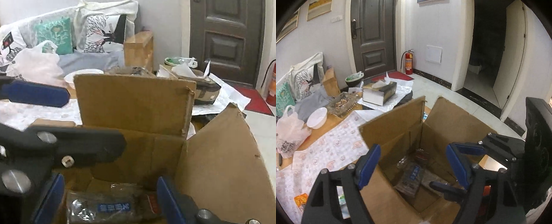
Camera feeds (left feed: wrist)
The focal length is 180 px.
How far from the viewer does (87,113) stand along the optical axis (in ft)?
0.74

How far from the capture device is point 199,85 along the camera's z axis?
16.79 inches

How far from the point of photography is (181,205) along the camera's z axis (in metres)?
0.08

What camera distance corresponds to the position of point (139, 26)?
1631 millimetres

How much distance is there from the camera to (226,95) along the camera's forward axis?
0.53m

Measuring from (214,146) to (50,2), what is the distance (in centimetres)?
217.2

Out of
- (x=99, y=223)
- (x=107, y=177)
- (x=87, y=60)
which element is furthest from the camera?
(x=87, y=60)

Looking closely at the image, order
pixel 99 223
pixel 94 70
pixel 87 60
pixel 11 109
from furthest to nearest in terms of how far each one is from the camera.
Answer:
pixel 87 60
pixel 94 70
pixel 11 109
pixel 99 223

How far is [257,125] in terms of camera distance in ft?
4.31

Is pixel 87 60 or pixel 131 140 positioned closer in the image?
pixel 131 140

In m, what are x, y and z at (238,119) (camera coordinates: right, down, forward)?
(0.098, 0.005, 0.160)

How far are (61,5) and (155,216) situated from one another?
6.851 feet

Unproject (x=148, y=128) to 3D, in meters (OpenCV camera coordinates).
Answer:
(0.013, 0.019, 0.218)

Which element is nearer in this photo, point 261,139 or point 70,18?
point 261,139

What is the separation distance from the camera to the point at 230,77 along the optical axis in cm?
200.3

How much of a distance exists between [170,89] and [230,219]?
133 mm

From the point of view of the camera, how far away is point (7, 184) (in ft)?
0.12

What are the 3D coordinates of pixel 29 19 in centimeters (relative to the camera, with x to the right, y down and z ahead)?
(-118.1, -111.3, 165.0)

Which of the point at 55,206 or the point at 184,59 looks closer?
the point at 55,206

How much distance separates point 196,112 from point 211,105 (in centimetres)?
9.8

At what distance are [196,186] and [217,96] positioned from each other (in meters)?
0.45

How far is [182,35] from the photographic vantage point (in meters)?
1.68

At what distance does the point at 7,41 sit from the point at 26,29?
0.945 feet
